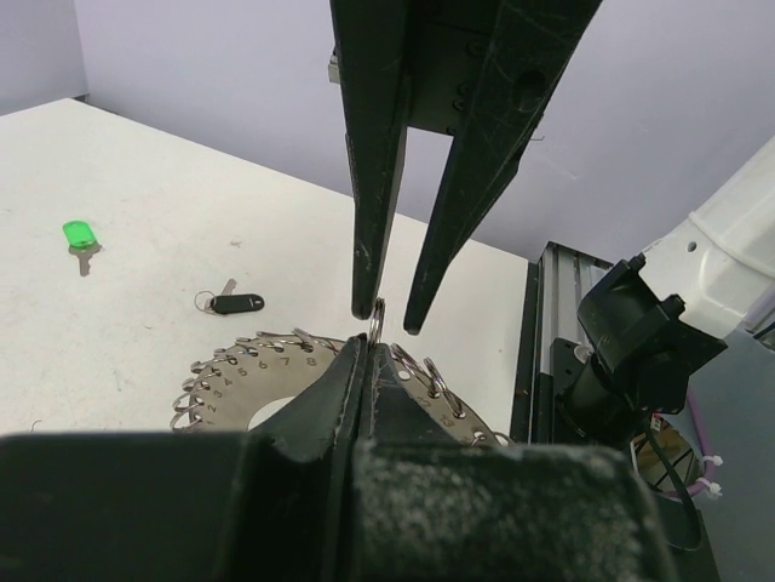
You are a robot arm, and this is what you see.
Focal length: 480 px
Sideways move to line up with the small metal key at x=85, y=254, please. left: 28.2 cm
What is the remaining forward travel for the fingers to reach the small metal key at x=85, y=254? 22.8 cm
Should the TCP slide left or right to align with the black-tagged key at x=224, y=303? left
